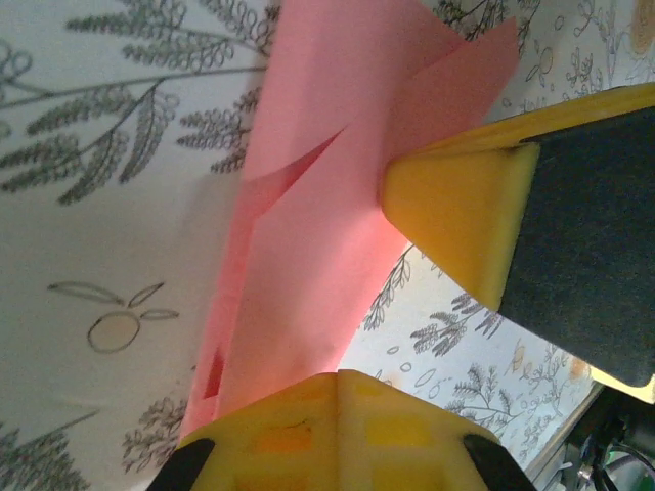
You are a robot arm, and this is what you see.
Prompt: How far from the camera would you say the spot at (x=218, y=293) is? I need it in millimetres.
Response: 84 mm

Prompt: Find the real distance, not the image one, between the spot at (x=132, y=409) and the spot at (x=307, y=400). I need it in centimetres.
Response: 3.5 cm

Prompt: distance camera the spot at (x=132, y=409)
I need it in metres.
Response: 0.079 m

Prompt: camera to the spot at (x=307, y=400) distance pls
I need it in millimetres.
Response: 77 mm

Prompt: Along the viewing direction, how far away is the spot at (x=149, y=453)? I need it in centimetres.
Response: 8.4 cm

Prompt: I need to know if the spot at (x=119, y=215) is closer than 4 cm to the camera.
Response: nope

